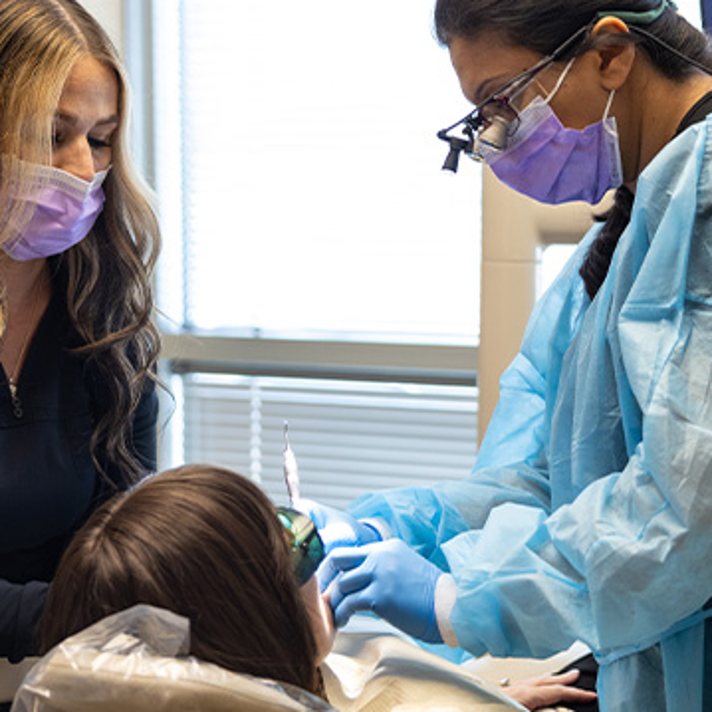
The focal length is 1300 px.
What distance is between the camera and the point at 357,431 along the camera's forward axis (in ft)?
10.5

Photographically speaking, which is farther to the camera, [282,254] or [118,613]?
[282,254]

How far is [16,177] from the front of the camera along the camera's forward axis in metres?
1.44

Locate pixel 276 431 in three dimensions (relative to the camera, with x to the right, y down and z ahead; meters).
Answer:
(-0.20, 0.19, 3.34)

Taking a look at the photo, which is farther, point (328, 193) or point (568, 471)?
point (328, 193)

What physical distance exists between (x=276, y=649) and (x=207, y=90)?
93.5 inches

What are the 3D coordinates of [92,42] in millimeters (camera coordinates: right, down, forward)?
(-308, -365, 1506)

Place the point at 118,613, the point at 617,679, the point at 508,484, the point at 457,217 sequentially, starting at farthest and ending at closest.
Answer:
the point at 457,217
the point at 508,484
the point at 617,679
the point at 118,613

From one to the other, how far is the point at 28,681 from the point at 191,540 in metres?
0.17

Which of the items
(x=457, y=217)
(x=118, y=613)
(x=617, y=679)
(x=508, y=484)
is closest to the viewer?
(x=118, y=613)

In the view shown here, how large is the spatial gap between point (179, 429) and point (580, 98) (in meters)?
2.31

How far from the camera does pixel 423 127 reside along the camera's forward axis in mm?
3030

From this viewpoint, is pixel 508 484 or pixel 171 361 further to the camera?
pixel 171 361

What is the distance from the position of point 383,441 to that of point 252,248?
22.7 inches

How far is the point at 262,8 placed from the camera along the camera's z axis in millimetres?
3143

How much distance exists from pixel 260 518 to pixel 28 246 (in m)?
0.56

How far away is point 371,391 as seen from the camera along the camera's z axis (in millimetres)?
3191

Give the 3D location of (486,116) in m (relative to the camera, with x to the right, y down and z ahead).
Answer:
(0.13, -0.24, 1.31)

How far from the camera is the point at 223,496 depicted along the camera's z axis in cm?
108

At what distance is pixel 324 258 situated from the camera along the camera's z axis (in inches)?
125

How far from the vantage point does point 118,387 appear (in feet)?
5.28

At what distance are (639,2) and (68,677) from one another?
0.81 m

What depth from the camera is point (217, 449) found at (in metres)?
3.40
